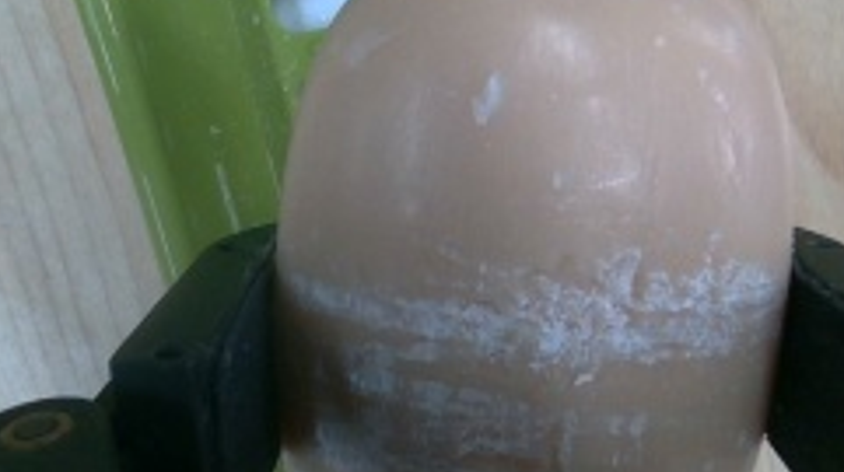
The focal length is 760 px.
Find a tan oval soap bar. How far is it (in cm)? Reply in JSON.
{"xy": [534, 253], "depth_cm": 6.1}
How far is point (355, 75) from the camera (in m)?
0.07
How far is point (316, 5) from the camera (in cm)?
12.6
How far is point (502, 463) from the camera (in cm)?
6.5
